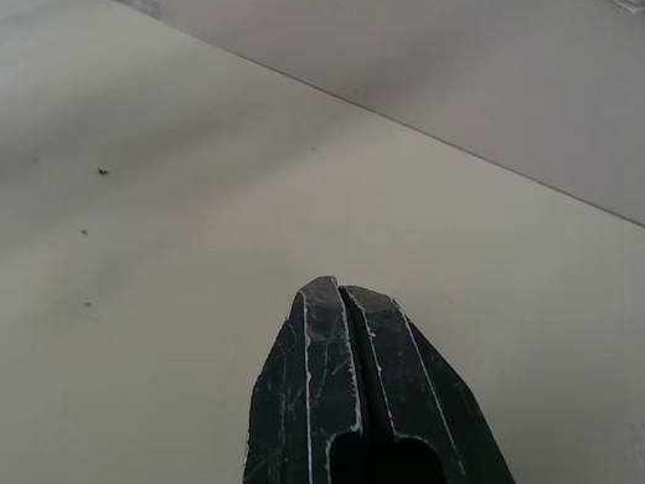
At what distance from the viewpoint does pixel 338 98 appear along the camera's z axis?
17.8cm

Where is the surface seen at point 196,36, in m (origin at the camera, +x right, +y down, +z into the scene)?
(-0.054, -0.088, 0.206)

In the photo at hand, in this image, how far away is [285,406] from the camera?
0.062m

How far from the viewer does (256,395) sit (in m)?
0.070

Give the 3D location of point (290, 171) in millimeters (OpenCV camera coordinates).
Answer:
(-10, -22, 155)

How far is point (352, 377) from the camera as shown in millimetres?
64

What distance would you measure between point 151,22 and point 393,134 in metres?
0.127

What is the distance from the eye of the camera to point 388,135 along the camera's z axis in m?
0.166

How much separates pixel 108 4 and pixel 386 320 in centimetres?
22.5

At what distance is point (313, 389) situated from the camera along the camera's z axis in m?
0.063

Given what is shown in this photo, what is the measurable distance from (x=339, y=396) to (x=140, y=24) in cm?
21.0

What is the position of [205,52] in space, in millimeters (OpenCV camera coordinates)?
(-48, -78, 198)

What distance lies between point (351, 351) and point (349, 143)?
0.107 metres

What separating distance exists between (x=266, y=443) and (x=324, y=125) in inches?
5.00

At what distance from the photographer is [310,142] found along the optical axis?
16.4 cm

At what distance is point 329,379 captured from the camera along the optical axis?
0.209 feet

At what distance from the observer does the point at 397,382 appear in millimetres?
64
